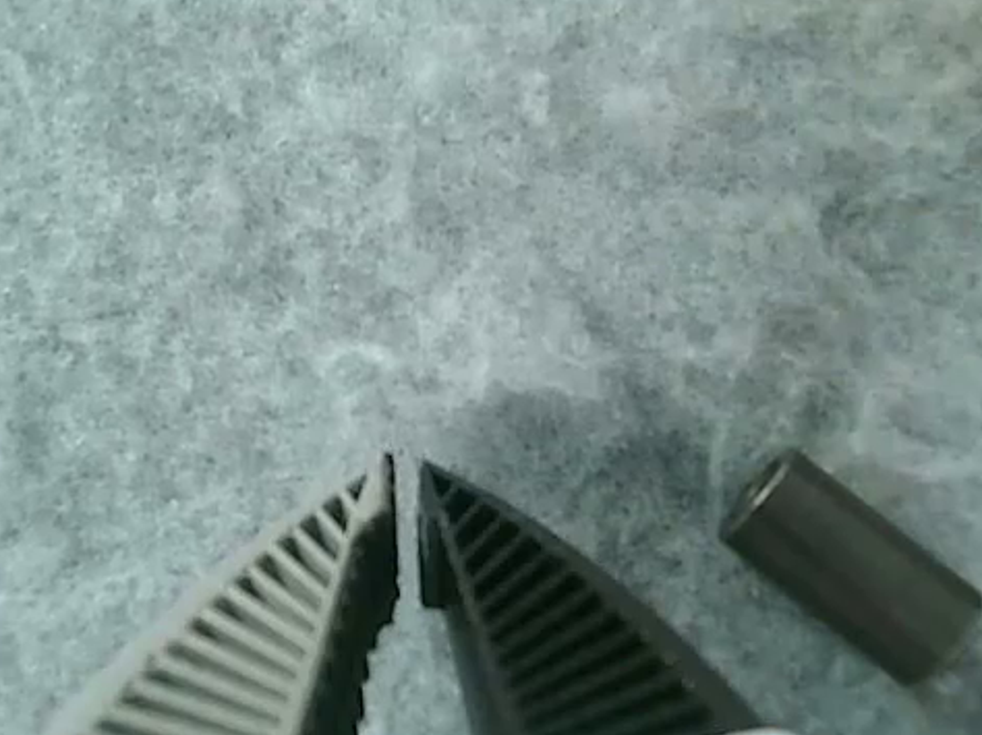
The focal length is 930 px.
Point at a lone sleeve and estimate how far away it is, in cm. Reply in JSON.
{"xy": [852, 568], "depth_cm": 12.7}
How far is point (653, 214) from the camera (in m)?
0.150
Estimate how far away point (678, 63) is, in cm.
15.4
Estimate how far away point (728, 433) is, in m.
0.144
